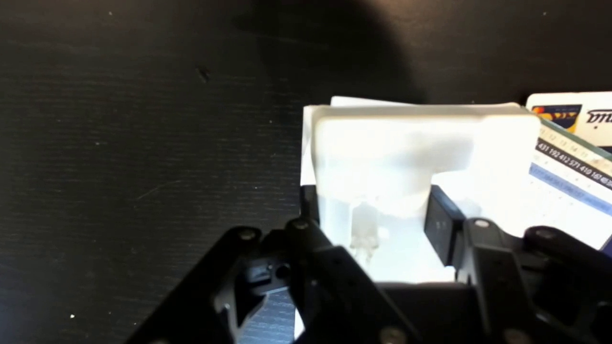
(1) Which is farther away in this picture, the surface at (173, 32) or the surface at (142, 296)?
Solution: the surface at (142, 296)
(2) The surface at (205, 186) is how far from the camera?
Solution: 0.218m
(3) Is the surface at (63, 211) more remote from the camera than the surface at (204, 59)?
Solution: yes
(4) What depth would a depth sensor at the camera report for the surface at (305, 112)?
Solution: 0.198m
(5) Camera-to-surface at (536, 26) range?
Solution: 0.177m
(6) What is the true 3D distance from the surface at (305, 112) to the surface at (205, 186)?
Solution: 0.078m
